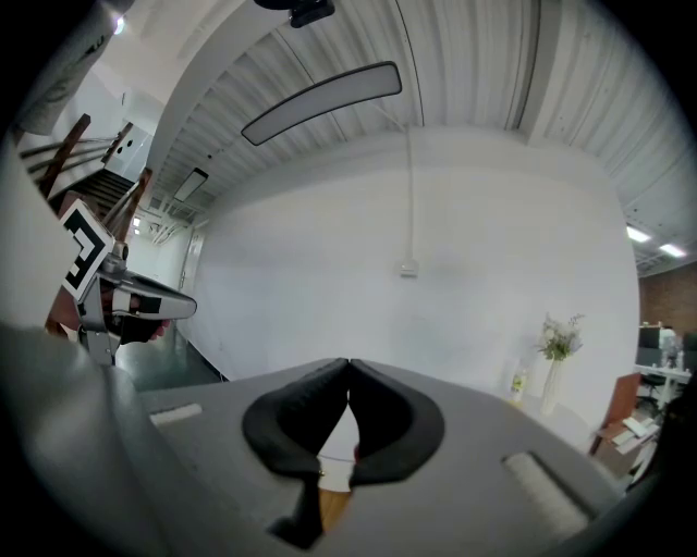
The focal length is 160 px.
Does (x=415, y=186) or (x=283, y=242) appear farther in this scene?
(x=283, y=242)

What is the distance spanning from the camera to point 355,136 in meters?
1.265

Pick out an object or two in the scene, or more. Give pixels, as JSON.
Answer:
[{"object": "drawer", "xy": [333, 502]}]

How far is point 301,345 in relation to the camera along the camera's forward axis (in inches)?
41.83

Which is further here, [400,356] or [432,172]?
[432,172]

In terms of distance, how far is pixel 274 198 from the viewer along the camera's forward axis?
1510mm

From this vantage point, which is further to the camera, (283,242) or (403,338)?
(283,242)

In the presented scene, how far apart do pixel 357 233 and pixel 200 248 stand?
2.755 meters

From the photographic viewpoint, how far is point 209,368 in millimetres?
1500

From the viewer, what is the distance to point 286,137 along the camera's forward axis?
1302 mm

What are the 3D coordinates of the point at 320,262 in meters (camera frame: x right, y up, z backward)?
(-0.190, 0.112, -1.123)

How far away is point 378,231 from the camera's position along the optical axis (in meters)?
1.002

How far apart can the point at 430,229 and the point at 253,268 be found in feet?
4.875

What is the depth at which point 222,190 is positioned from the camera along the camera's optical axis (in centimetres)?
221.1

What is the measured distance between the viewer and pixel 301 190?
1370 millimetres

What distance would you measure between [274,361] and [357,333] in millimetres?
720

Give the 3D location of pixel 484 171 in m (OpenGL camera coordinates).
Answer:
(0.897, 0.712, -0.787)

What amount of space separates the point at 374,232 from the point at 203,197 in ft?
10.960
